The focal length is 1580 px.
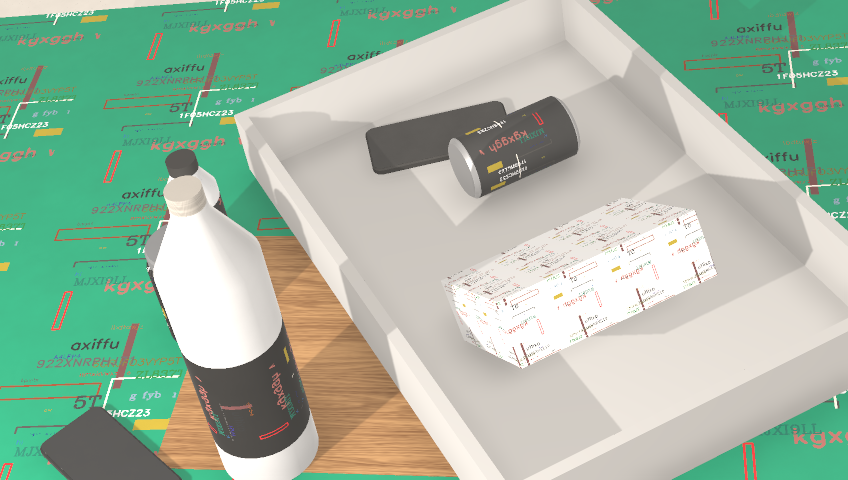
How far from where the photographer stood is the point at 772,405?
1.324 metres

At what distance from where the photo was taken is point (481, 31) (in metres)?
1.724

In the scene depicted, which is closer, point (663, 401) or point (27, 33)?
point (663, 401)

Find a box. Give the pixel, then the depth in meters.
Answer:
[579,279], 1.331 meters

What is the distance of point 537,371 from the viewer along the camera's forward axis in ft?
4.680

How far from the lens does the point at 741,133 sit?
162.7 centimetres

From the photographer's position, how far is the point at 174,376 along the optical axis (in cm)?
149.5

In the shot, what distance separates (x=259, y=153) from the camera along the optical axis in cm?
160.6

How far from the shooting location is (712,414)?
4.238 ft

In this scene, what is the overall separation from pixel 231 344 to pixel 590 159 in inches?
20.50

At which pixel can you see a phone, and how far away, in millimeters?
(425, 137), 1683 millimeters

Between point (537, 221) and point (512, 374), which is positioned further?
point (537, 221)

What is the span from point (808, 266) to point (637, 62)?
0.298 meters

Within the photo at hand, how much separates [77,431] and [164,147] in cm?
41.6

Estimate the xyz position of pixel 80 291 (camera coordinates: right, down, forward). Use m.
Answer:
(-0.349, 0.052, 1.603)

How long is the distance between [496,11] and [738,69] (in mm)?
269

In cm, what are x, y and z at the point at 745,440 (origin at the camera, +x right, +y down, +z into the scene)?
(27.2, 17.0, 133.6)

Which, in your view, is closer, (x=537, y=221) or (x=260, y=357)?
(x=260, y=357)

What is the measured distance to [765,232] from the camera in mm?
1512
